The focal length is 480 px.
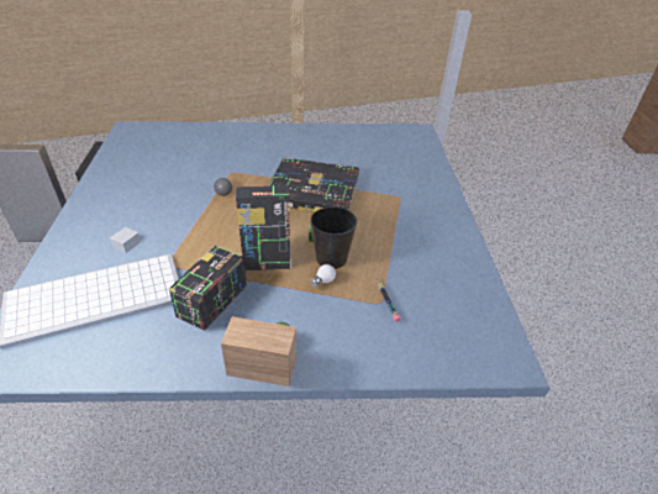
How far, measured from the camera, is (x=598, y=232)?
2.462 m

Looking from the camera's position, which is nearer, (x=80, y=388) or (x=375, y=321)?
(x=80, y=388)

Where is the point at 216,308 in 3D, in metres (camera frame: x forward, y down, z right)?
(0.831, 0.107, -0.196)

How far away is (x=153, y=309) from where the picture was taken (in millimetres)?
850

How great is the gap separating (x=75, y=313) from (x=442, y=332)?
0.638 metres

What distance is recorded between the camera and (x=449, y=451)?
1538 mm

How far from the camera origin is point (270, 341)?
0.709m

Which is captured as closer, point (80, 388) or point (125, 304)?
point (80, 388)

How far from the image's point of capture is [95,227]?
102.7 cm

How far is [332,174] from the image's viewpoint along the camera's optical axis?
3.853 ft

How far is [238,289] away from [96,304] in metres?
0.248

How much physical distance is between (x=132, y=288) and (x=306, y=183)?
46.7 cm

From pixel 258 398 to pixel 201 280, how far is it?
0.217 metres

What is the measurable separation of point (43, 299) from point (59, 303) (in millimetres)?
33

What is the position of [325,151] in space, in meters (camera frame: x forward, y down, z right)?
(1.315, -0.259, -0.011)

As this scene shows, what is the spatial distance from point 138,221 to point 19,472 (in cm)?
98.7

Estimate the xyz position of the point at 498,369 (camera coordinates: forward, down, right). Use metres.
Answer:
(0.786, 0.201, 0.276)

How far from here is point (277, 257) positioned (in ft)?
3.035

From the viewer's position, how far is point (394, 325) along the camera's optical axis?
2.788 ft

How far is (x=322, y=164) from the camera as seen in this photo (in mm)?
1208
